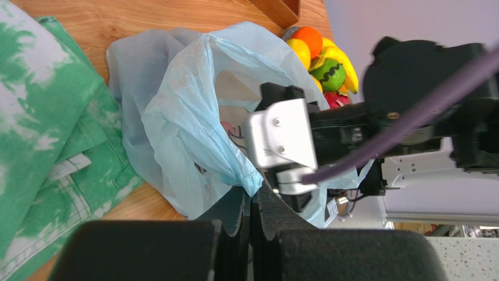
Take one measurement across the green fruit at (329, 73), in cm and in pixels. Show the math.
True size ≈ 6.9 cm
Edges: (322, 64), (340, 87)
Apparent size = √((340 - 322)² + (87 - 64)²) = 29 px
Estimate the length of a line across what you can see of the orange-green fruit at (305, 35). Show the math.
True size ≈ 6.8 cm
Edges: (298, 28), (320, 50)
Apparent size = √((320 - 298)² + (50 - 28)²) = 31 px
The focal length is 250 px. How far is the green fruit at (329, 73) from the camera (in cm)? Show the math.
Depth = focal length · true size / apparent size = 250 · 6.9 / 29 = 59.5 cm
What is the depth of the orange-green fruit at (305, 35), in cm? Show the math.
Depth = focal length · true size / apparent size = 250 · 6.8 / 31 = 54.8 cm
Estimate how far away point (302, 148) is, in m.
0.176
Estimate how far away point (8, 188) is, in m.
0.202
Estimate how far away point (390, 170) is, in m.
0.528
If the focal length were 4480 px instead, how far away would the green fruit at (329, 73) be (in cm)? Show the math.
Depth = focal length · true size / apparent size = 4480 · 6.9 / 29 = 1065.9 cm
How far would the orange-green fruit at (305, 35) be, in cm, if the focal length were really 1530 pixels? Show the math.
Depth = focal length · true size / apparent size = 1530 · 6.8 / 31 = 335.6 cm
